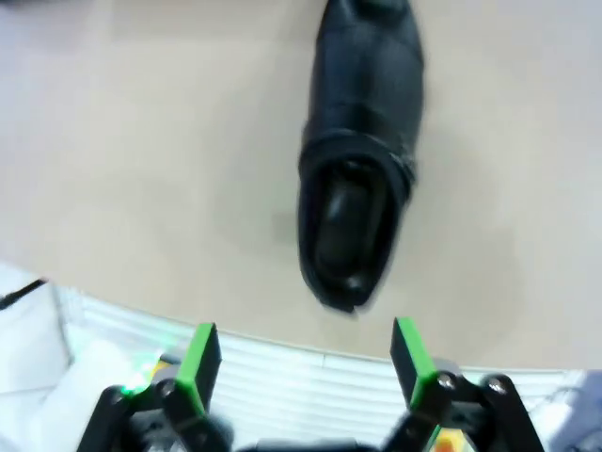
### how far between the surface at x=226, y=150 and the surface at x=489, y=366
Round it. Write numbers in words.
thirty-seven centimetres

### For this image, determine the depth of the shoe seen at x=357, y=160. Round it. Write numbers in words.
nineteen centimetres

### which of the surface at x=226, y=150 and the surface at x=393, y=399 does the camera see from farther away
the surface at x=393, y=399

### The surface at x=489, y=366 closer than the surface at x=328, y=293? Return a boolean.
false

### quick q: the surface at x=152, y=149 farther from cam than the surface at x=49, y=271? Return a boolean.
false

